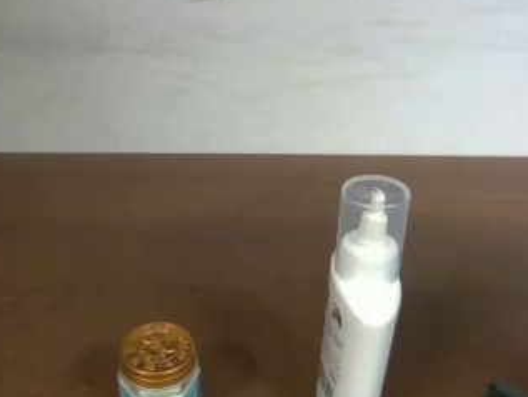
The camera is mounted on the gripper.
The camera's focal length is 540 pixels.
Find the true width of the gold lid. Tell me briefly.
That'd be about 38 millimetres.
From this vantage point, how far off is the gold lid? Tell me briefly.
It's roughly 273 millimetres from the lens.
